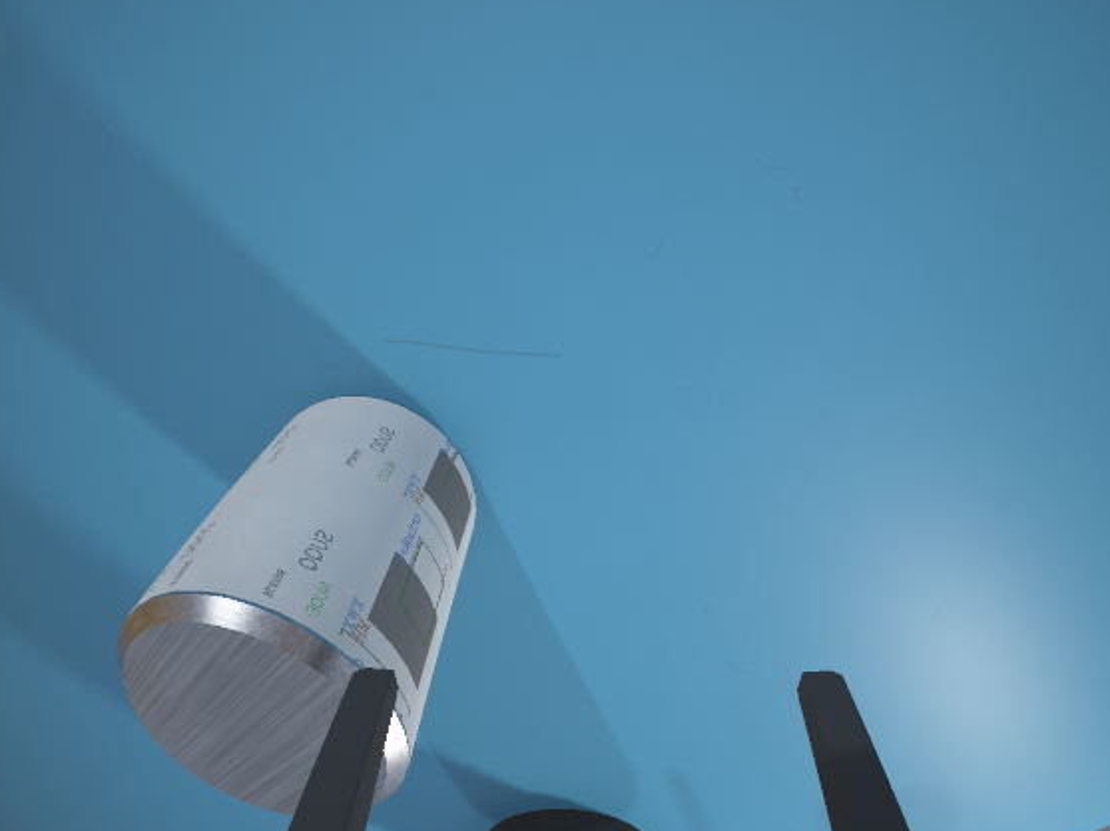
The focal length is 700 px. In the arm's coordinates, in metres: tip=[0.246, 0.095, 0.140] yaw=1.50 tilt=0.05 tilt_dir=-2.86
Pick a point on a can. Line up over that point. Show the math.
Can: pixel (303, 600)
Going straight down, the gripper lands at: (601, 399)
Error right in the image ≈ -0.060 m
Error up in the image ≈ -0.002 m
Image right, in the arm's axes = (cos(yaw), sin(yaw)) = (cos(1.50), sin(1.50)) = (0.071, 0.997)
Image up, in the arm's axes = (-sin(yaw), cos(yaw)) = (-0.997, 0.071)
Move = error right * image right + error up * image up = -0.060 * (0.071, 0.997) + (-0.002) * (-0.997, 0.071) = (-0.002, -0.060) m
New position = tip + move = (0.246, 0.095) + (-0.002, -0.060) = (0.244, 0.035) m
Length of the move = sqrt((-0.002)^2 + (-0.060)^2) = 0.060 m
Lined up to begin with (within 0.02 m)? 0.060 >= 0.02, so no
